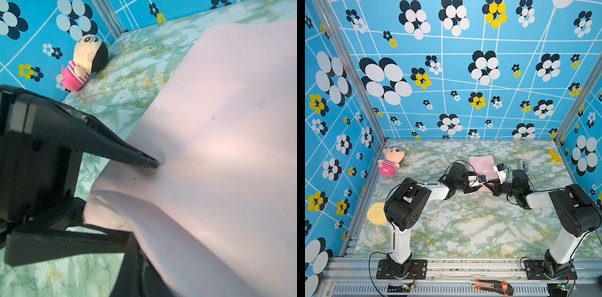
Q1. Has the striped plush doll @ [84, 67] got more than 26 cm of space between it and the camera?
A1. Yes

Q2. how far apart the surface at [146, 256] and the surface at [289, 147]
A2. About 8.1 cm

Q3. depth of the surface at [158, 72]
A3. About 34.7 cm

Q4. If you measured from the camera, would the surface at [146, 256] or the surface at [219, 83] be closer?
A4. The surface at [146, 256]

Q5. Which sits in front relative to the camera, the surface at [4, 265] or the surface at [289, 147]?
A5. The surface at [289, 147]

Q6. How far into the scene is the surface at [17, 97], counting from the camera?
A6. About 8.9 cm

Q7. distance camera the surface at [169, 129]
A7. About 12.2 cm

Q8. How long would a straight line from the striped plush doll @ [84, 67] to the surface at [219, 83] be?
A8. About 47.2 cm

